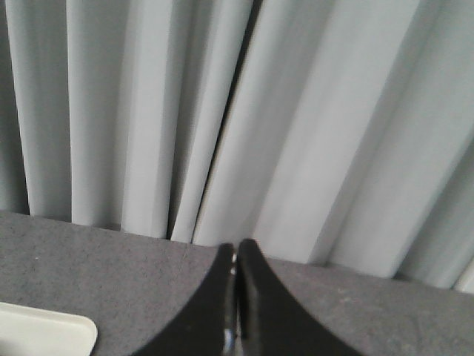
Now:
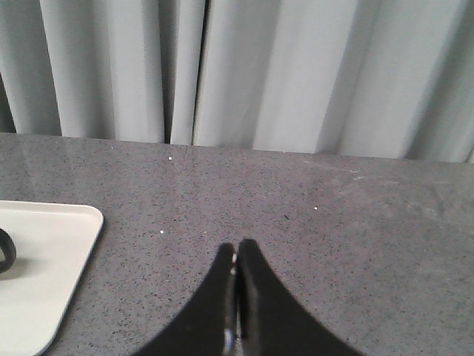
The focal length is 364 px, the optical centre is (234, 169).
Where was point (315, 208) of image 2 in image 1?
hidden
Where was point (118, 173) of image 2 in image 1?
[117, 273]
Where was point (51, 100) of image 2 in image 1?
[66, 187]
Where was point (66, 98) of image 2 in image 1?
[80, 192]
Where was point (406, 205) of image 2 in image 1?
[387, 339]
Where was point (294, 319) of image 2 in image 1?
on the gripper
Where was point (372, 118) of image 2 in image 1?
[364, 238]
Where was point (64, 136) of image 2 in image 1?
[73, 223]
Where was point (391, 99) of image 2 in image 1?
[383, 225]
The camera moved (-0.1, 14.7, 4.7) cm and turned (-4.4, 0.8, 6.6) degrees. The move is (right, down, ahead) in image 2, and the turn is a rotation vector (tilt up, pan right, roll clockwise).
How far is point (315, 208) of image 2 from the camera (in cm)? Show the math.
Same point in image 1: hidden, so can't triangulate
Depth by eye ≈ 56.6 cm
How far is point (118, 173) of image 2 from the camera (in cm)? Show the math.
Same point in image 1: (117, 273)
Lens distortion: small
Corrected for the turn = (117, 273) rotated by (4.4, -0.8, -6.6) degrees = (125, 257)
Shift in y = 257 - 173 = 84 px
Pixels from centre = 257 - 169 = 88 px
Depth = (focal length · move down - pixels from centre · move ahead) / shift = (364 · 14.7 - 88 · 4.7) / 84 = (5350.8 - 413.6) / 84 = 4937.2 / 84 = 58.8 cm
